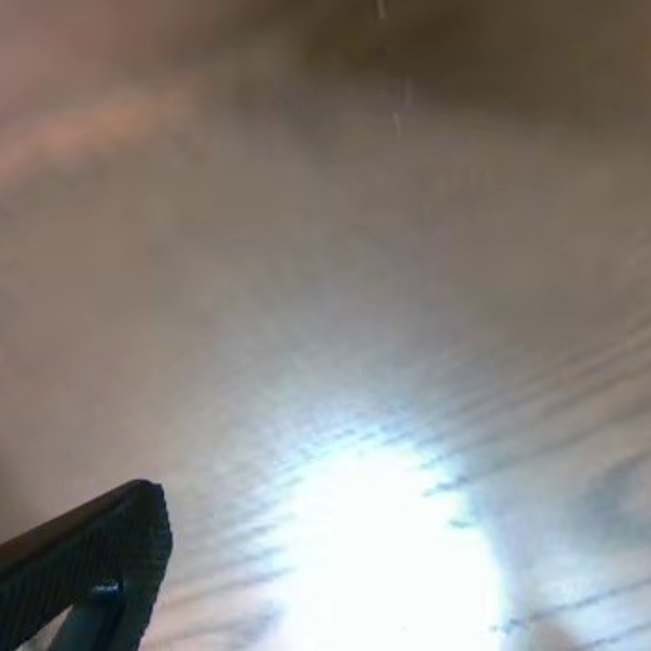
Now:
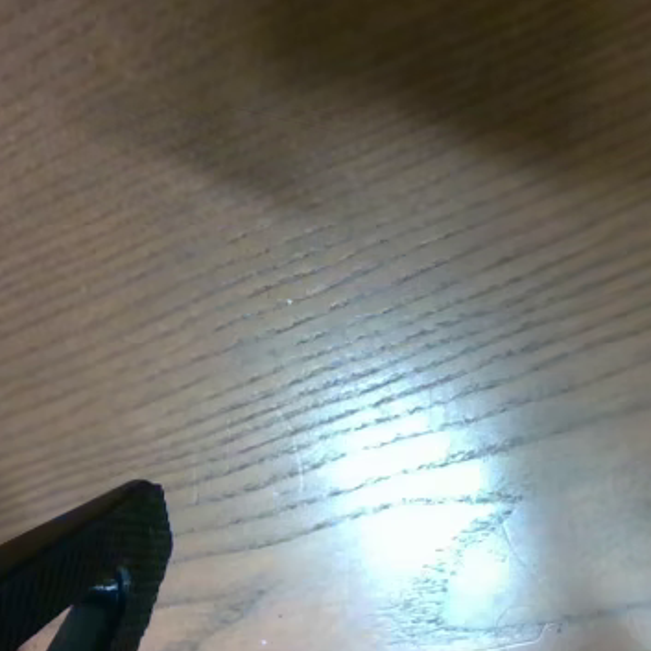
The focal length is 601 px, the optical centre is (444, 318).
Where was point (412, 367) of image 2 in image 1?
[379, 427]
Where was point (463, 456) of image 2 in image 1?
[423, 493]
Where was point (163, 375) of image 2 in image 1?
[192, 446]
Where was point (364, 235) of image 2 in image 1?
[337, 334]
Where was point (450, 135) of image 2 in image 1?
[394, 262]
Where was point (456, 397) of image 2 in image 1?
[413, 447]
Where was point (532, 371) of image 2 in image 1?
[467, 426]
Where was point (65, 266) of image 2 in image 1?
[119, 369]
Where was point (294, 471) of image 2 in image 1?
[293, 514]
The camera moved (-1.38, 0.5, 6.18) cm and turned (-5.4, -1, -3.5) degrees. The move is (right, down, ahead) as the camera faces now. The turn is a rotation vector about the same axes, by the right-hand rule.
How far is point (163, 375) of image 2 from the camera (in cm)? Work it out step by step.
Same point in image 1: (192, 446)
Lens distortion: small
With the camera's turn undone = (192, 446) rotated by (5.4, 1, 3.5) degrees = (202, 372)
Disparity in x = 202 - 163 = 39 px
Pixels from centre = 202 - 444 = -242 px
Depth = (focal length × move right - pixels from centre × move ahead) / disparity = (601 × (-1.38) - (-242) × 6.18) / 39 = (-829.38 - (-1495.56)) / 39 = 666.18 / 39 = 17.1 cm
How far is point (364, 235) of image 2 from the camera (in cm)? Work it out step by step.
Same point in image 1: (337, 334)
Lens distortion: small
With the camera's turn undone = (337, 334) rotated by (5.4, 1, 3.5) degrees = (348, 271)
Disparity in y = 271 - 235 = 36 px
Pixels from centre = 271 - 318 = -47 px
Depth = (focal length × move down - pixels from centre × move ahead) / disparity = (601 × 0.5 - (-47) × 6.18) / 36 = (300.5 - (-290.46)) / 36 = 590.96 / 36 = 16.4 cm
